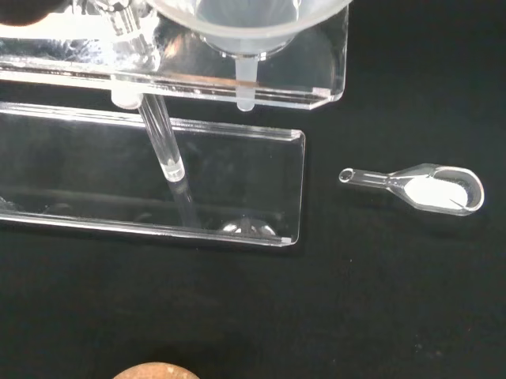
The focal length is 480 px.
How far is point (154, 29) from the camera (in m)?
0.204
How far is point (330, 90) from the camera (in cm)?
19.4
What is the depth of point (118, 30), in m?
0.203
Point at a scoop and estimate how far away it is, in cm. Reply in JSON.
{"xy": [428, 187], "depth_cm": 36.8}
